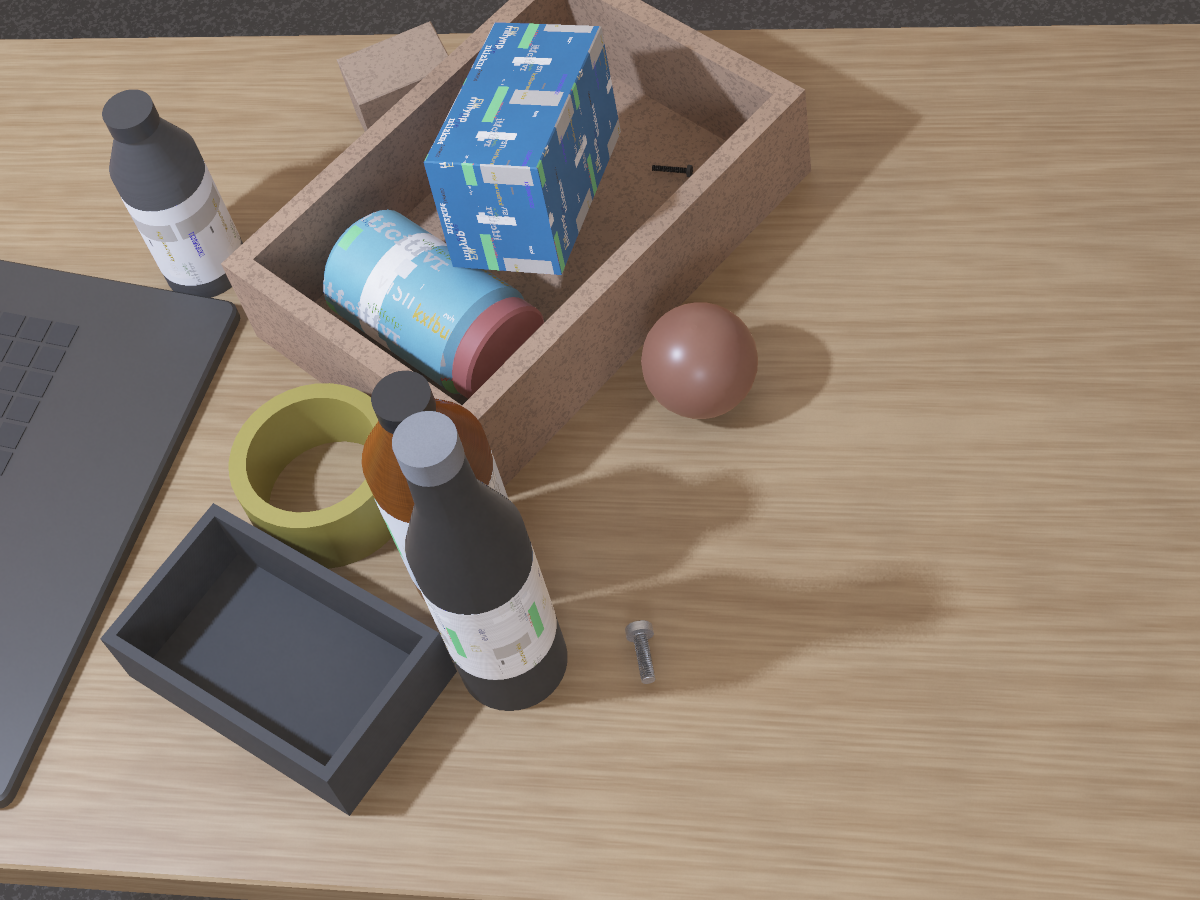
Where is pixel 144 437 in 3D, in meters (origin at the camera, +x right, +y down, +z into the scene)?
(-0.273, -0.007, 1.184)

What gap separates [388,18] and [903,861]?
1.754 m

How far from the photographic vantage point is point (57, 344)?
1.230 meters

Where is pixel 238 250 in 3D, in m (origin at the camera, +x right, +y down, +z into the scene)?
(-0.214, -0.118, 1.168)

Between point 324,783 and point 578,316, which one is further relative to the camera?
point 578,316

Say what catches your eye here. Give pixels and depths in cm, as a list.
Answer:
- bolt (674, 169): 124.1 cm

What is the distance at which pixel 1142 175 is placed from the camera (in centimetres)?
119.9

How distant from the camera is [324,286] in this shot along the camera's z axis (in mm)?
1174

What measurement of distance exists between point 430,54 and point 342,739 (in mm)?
450

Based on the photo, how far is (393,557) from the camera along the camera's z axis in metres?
1.130

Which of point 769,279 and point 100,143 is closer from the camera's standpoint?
point 769,279

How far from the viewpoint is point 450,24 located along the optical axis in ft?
8.201

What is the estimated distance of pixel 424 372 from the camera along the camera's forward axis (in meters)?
1.153

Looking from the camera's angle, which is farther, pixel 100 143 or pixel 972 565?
pixel 100 143

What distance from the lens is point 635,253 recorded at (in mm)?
1126

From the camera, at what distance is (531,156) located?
1.075 m

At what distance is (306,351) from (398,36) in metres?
0.232

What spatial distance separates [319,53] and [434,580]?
0.529 metres
